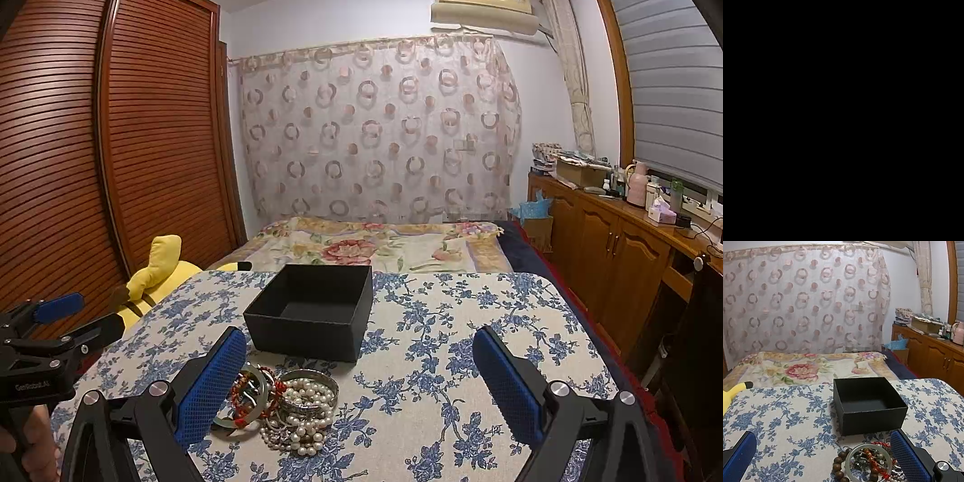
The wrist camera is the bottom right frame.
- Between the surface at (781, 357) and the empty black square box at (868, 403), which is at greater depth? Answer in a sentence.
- Between the surface at (781, 357) and the empty black square box at (868, 403), the greater distance from the camera belongs to the surface at (781, 357).
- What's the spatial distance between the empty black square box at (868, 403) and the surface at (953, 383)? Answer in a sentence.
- The real-world distance between the empty black square box at (868, 403) and the surface at (953, 383) is approximately 1.37 metres.
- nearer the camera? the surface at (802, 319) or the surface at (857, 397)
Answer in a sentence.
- In the comparison between the surface at (802, 319) and the surface at (857, 397), the closer to the camera is the surface at (857, 397).
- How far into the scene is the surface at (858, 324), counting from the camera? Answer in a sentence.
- Along the camera's viewing axis, the surface at (858, 324) is 2.28 metres out.
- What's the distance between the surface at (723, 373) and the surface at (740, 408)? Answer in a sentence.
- Measured point to point, the surface at (723, 373) and the surface at (740, 408) are 1.04 metres apart.
